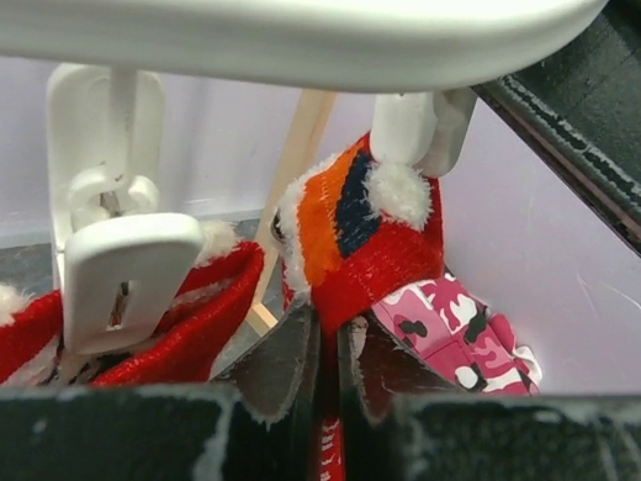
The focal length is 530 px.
Q: If you stretched a string from the point at (243, 333) straight to the point at (44, 193), how long would it be? Tell me briefly.
A: It comes to 24.7 centimetres.
Q: I'm trying to tell which is farther from the camera, the point at (416, 162) or the point at (44, 193). Tell me briefly.
A: The point at (44, 193), I'd say.
Q: Please report the distance between the lens and the point at (236, 452). Tell me briefly.
A: 3.3 centimetres or so.
Q: Report the depth value at the point at (587, 31). Tell me briefly.
A: Estimated at 8.1 centimetres.
Q: i need the depth for the point at (243, 333)
Tell me briefly.
A: It's roughly 54.3 centimetres from the lens.
Q: The point at (631, 284) is further than the point at (424, 447) by how much? Tell me briefly.
A: Roughly 47.4 centimetres farther from the camera.
Q: How distant is the point at (587, 31) from the point at (424, 447)? Tell me briefly.
A: I'd say 7.6 centimetres.
